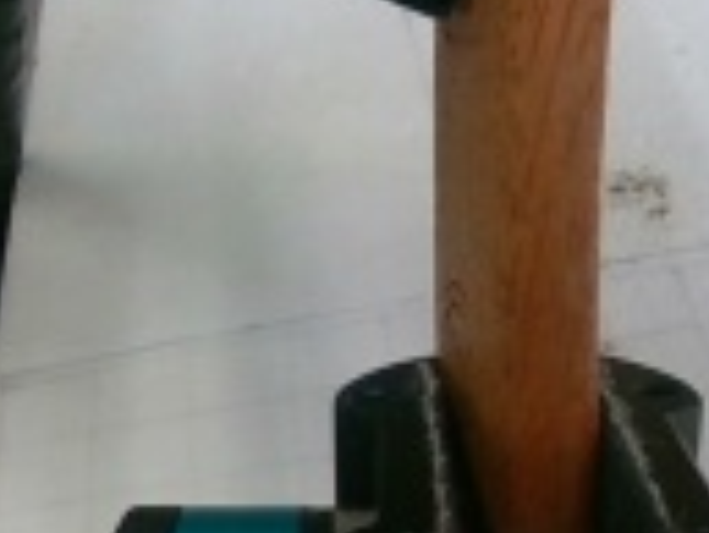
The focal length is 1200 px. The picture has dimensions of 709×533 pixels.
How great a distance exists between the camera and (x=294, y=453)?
26.3 centimetres

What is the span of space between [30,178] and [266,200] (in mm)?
75

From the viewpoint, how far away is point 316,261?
1.018ft

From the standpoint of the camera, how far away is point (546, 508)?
0.09 meters

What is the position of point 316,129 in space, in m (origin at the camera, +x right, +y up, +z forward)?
(-0.011, 0.039, 0.353)

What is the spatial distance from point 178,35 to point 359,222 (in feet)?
0.40

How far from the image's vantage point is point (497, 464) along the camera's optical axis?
93 mm

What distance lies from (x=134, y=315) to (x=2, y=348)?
34 mm

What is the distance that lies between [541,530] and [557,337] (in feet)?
0.05

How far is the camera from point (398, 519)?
0.08m

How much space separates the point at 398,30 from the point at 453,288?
301mm

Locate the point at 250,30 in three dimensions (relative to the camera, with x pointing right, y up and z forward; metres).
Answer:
(-0.034, 0.075, 0.400)

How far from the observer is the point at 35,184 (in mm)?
353

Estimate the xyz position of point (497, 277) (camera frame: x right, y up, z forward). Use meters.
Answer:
(0.011, -0.001, 0.090)

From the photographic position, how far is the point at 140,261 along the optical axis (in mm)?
321

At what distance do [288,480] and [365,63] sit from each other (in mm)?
161

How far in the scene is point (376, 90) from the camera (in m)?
0.36

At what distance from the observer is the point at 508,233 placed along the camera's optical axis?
8.9 centimetres
